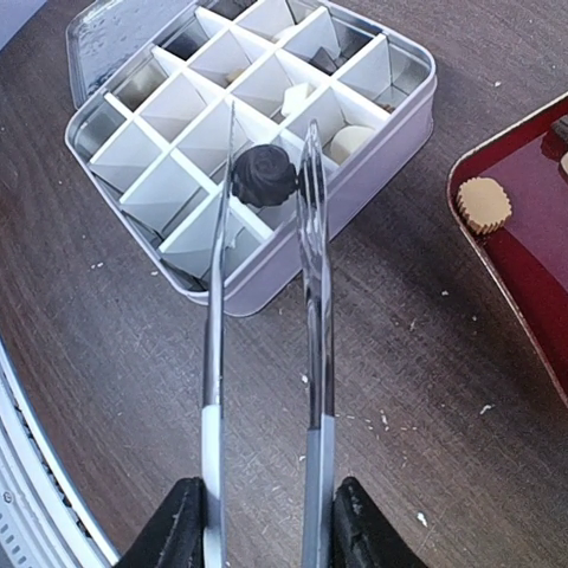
The arm's lateral step to align the jaws with the round tan chocolate near (483, 201) is 11 centimeters to the right.
From the hand's current position, the red tray near (559, 260) is to the right.
For the fingers to point right at the red tray near (559, 260), the wrist-cam view says move up.
